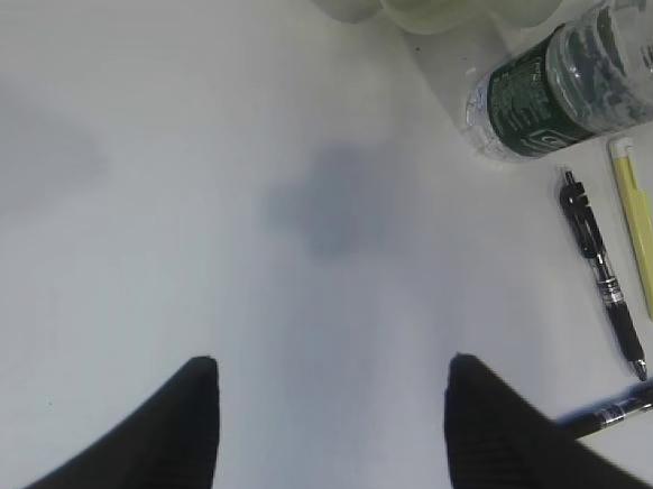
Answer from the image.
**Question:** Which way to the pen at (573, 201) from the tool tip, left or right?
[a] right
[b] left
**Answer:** [a]

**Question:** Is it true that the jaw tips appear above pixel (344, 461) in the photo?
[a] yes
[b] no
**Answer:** [a]

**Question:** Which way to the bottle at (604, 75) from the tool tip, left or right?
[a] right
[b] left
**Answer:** [a]

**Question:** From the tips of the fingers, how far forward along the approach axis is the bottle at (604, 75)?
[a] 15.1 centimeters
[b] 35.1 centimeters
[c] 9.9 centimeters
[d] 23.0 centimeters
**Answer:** [a]

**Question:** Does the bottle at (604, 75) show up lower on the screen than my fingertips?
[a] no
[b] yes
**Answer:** [a]

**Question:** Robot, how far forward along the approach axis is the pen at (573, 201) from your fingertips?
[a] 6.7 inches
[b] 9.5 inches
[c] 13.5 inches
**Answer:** [b]

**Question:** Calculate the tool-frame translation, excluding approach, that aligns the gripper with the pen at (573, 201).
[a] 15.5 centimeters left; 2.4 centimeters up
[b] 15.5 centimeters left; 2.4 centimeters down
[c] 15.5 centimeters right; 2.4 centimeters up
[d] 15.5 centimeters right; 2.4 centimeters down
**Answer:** [d]

